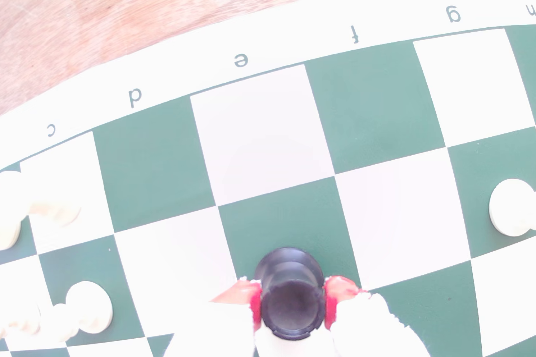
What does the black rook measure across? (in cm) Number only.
1.6
